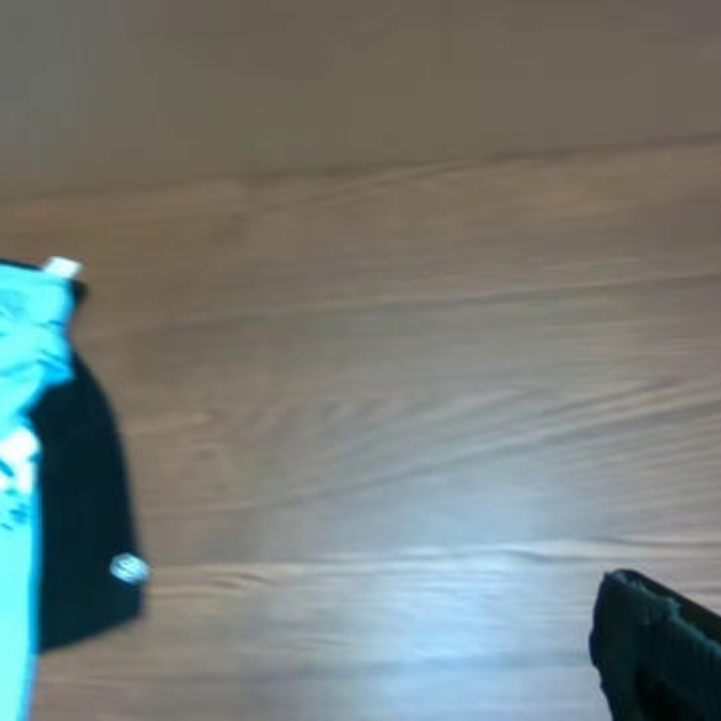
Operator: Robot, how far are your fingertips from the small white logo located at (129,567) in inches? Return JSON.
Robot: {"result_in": 15.9}
